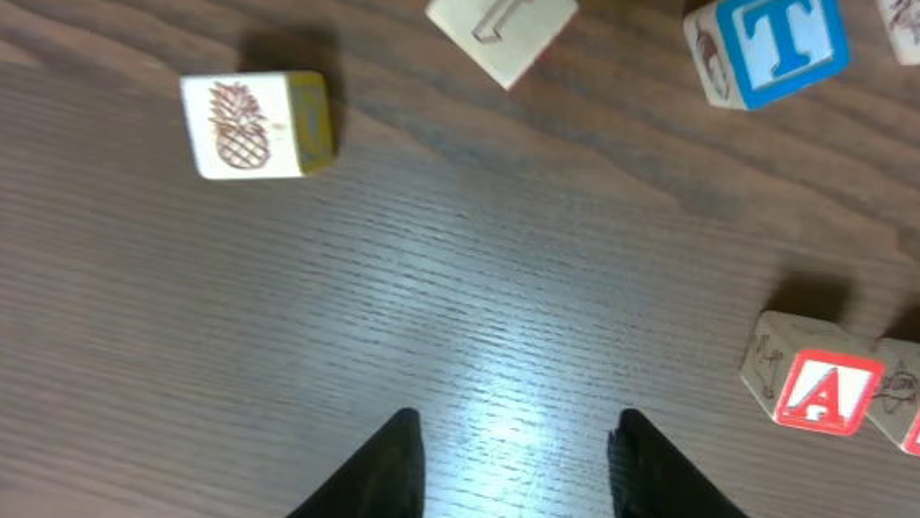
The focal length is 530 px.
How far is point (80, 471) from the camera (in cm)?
22.8
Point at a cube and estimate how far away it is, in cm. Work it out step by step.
Pixel: (255, 113)
Opposite edges: (255, 74), (259, 177)
Span in the image = √((259 - 255)² + (177 - 74)²) = 103 px
Actual span ≈ 2.9 cm
Distance from the camera = focal length × actual span / span in the image = 530 × 2.9 / 103 = 14.9 cm
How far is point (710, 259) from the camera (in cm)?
19.3
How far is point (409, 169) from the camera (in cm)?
18.5
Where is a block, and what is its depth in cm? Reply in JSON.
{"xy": [502, 7], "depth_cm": 14.0}
